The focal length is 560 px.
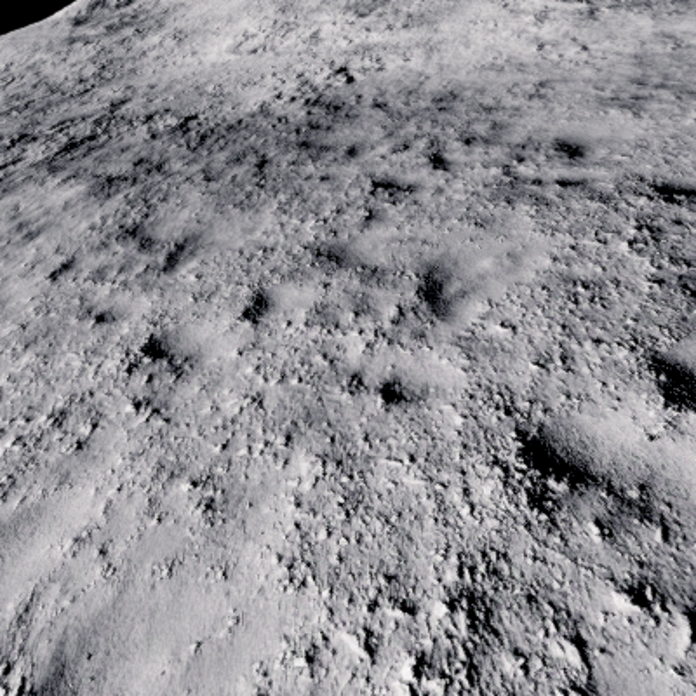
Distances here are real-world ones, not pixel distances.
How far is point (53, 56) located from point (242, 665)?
47.3 meters

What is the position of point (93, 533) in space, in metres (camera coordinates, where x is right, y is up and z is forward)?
(-1.65, -1.18, 4.18)

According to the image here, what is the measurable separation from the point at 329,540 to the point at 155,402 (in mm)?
2375

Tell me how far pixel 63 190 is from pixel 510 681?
1301 cm

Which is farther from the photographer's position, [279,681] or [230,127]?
[230,127]

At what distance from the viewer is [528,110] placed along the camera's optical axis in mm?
9875

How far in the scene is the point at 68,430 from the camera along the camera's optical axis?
17.2 ft

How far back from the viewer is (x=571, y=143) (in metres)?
7.78

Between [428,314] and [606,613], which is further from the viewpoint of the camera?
[428,314]

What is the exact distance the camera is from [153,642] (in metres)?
3.38

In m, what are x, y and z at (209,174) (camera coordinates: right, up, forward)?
(-2.68, 3.44, 10.98)

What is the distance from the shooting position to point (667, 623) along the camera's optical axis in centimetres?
254

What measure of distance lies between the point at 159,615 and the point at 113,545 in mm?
728

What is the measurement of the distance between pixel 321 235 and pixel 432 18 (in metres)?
20.5

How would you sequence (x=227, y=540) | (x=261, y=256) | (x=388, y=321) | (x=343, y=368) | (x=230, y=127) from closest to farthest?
(x=227, y=540)
(x=343, y=368)
(x=388, y=321)
(x=261, y=256)
(x=230, y=127)

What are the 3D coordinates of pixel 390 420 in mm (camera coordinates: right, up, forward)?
(326, -497, 4125)

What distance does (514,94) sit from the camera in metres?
11.1

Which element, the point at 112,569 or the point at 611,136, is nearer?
the point at 112,569

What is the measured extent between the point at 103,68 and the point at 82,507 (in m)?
36.2

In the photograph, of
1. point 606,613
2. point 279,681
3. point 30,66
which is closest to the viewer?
point 606,613

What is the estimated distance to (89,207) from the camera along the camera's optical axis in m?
10.9

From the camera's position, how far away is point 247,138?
42.9 ft

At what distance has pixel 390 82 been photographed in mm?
15374
